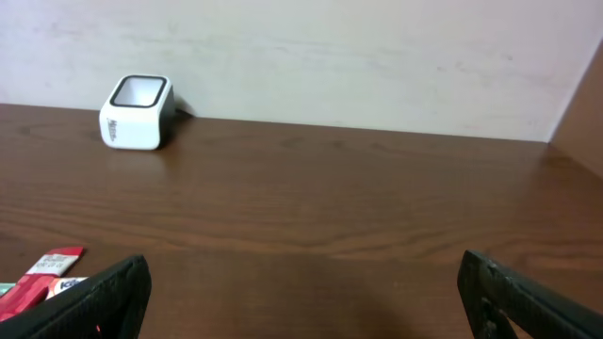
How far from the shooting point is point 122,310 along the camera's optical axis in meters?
0.083

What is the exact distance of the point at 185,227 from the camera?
0.336 metres

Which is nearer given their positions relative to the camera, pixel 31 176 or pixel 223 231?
pixel 223 231

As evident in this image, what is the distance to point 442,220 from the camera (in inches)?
14.76

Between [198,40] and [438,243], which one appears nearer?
[438,243]

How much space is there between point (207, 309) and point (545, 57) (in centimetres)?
66.4

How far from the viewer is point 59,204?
13.90 inches

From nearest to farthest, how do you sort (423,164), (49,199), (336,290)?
(336,290) → (49,199) → (423,164)

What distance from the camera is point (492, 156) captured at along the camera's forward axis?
1.777 ft

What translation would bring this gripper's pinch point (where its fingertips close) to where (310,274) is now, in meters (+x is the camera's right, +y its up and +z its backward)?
(0.011, -0.067, -0.199)

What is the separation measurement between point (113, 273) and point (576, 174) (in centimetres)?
67.1

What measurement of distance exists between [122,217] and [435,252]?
349 millimetres

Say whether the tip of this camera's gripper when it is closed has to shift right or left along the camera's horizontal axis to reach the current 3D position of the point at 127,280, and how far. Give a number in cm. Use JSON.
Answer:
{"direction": "left", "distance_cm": 4.7}

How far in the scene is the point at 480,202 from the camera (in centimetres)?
41.5

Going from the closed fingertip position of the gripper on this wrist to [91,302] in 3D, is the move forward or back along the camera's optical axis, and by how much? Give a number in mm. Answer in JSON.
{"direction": "back", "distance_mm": 25}

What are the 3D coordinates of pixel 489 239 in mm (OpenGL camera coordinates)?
(221, -83, -352)

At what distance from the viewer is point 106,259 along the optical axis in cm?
29.1

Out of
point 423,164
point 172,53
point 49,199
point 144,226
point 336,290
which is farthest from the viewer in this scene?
point 172,53

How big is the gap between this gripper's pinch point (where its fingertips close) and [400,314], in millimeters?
212

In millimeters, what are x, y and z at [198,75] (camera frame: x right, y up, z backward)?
(-183, 168, -554)

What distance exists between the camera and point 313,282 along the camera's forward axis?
0.286 metres

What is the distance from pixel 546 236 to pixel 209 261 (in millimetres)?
390

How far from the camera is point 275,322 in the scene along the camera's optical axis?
0.250 m

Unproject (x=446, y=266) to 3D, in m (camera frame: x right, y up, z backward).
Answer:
(0.152, -0.101, -0.314)

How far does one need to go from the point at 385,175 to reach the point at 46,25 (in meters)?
0.613

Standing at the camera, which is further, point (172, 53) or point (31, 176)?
point (172, 53)

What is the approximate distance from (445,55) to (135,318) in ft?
1.945
